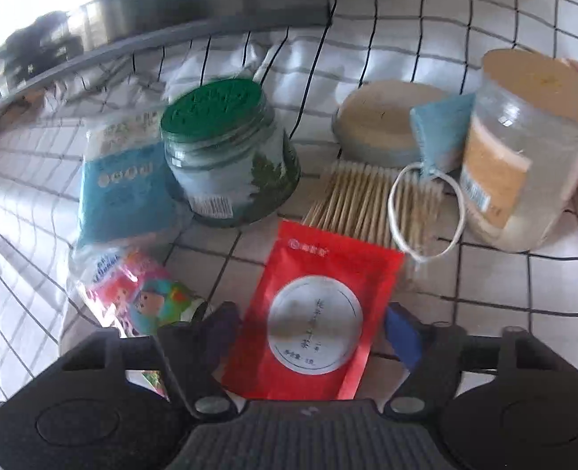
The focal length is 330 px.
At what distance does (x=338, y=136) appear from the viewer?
0.766 ft

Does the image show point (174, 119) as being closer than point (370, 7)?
Yes

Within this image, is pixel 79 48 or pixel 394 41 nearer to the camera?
pixel 394 41

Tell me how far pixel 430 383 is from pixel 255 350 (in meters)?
0.113

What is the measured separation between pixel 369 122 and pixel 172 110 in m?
0.132

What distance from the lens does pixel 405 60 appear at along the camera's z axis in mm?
265

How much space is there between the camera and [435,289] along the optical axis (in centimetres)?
17.1

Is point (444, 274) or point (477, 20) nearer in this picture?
point (444, 274)

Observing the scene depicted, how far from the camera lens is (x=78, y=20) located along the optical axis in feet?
0.885

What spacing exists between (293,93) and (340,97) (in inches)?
1.73

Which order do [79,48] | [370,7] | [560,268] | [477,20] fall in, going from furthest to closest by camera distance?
[79,48] > [370,7] > [477,20] > [560,268]

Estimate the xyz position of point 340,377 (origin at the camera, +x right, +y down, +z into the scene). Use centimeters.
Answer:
(2.3, 6.7, 14.5)

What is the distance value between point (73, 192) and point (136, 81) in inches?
7.21

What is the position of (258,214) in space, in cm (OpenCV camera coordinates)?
(-1.9, -1.3, 20.6)

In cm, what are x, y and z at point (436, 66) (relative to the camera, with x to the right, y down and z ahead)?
(13.4, -15.5, 25.6)

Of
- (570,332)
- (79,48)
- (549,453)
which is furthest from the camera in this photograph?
(79,48)

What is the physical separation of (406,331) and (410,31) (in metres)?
0.281

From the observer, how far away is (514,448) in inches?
1.47

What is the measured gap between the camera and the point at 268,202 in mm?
202

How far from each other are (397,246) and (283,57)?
0.745 feet

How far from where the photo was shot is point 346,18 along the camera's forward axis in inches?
10.99

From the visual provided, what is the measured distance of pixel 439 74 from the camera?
258mm

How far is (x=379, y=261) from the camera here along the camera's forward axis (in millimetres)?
161
